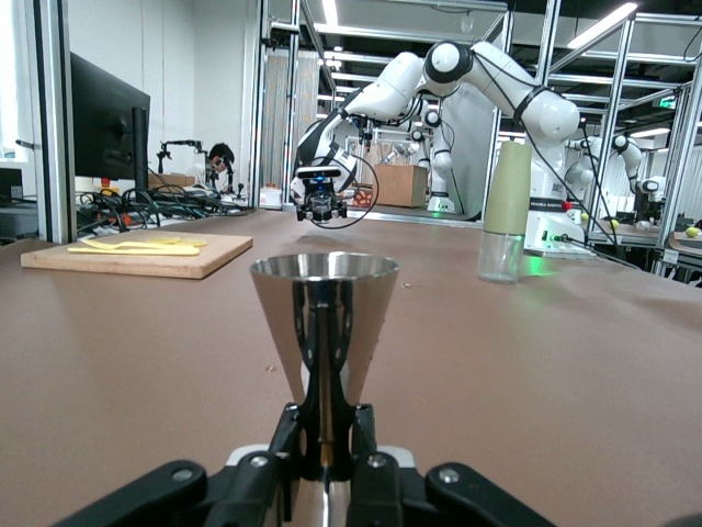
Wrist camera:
What's the depth to the spot at pixel <585, 417> (metres)?
0.286 meters
The cup located at <324, 313> closer than 0.2 meters to the lens?
yep
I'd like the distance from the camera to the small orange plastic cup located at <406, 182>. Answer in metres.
not visible
